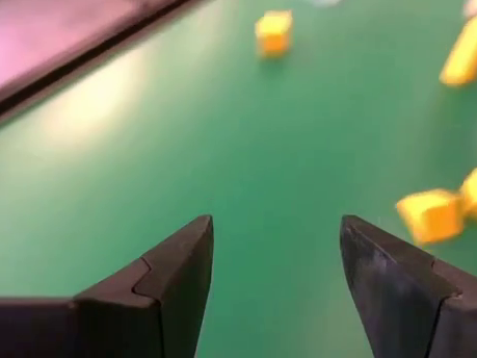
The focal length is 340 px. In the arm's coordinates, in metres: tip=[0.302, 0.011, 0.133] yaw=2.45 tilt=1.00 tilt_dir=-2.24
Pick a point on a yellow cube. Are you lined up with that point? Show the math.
Yellow cube: at (428, 208)
Spot straight below the gripper: (274, 334)
Offset right in the image ~ 0.118 m
Offset up in the image ~ 0.079 m
Image right, in the arm's axes = (cos(yaw), sin(yaw)) = (cos(2.45), sin(2.45)) = (-0.770, 0.638)
Image up, in the arm's axes = (-sin(yaw), cos(yaw)) = (-0.638, -0.770)
Move = offset right * image right + offset up * image up = 0.118 * (-0.770, 0.638) + 0.079 * (-0.638, -0.770) = (-0.141, 0.014) m
Target = tip + move = (0.302, 0.011) + (-0.141, 0.014) = (0.161, 0.025) m
Length of the move = sqrt((-0.141)**2 + 0.014**2) = 0.142 m
Lined up (within 0.02 m)? 0.142 >= 0.02, so no
